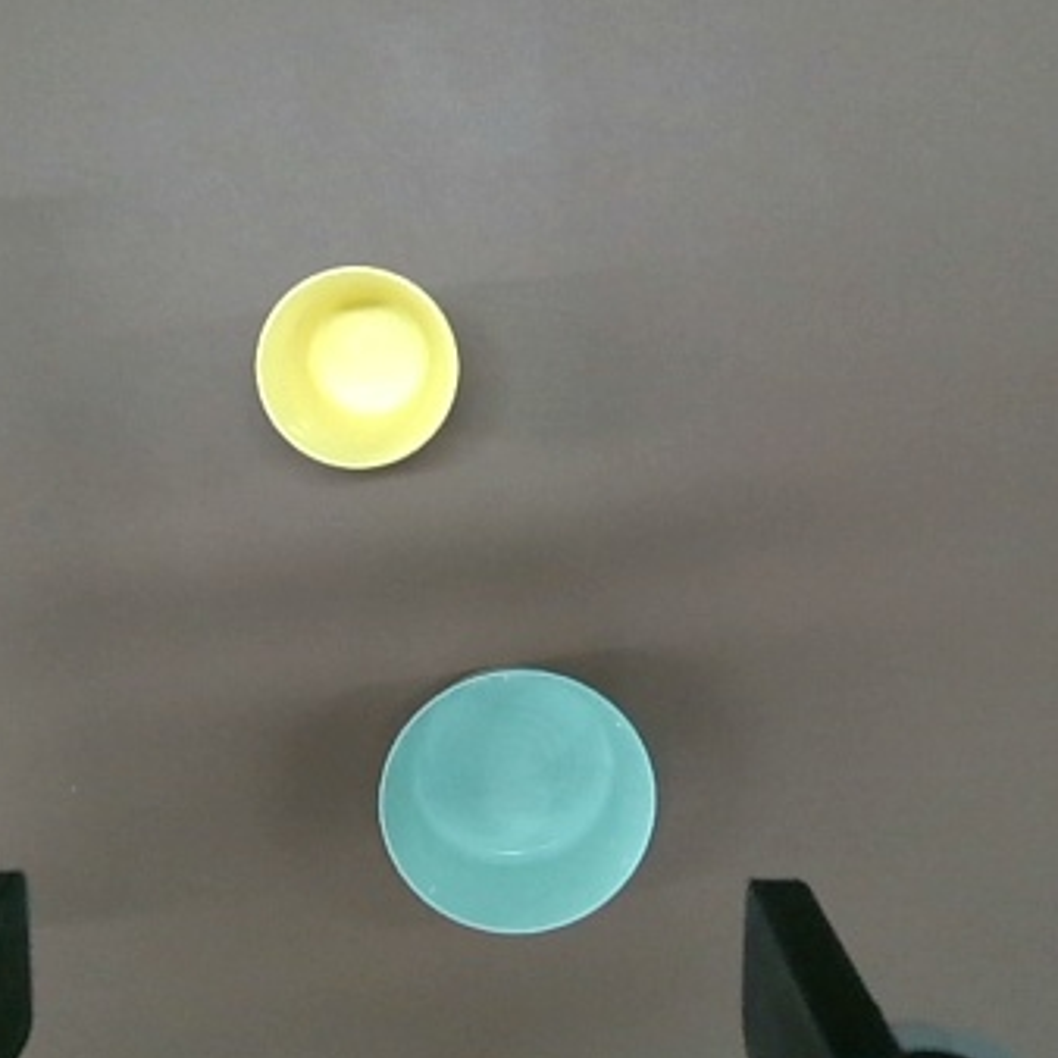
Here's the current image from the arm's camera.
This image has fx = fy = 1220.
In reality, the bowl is 12.4 cm wide.
